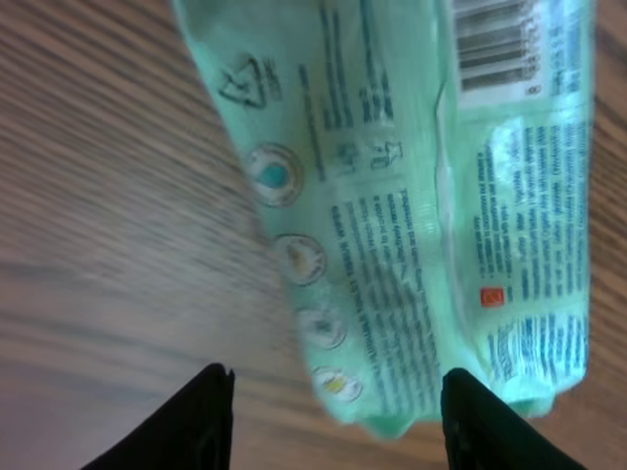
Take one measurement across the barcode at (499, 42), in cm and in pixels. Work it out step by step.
Physical span ≈ 1.4 cm
Edges: (456, 46), (539, 39)
Apparent span = √((539 - 456)² + (46 - 39)²) = 83 px
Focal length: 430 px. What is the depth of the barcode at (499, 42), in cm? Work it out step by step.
Distance = focal length × physical span / apparent span = 430 × 1.4 / 83 = 7.3 cm
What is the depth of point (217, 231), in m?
0.117
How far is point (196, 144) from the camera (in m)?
0.106
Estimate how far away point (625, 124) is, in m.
0.106
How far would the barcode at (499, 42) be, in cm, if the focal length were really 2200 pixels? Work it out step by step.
Distance = focal length × physical span / apparent span = 2200 × 1.4 / 83 = 37.1 cm
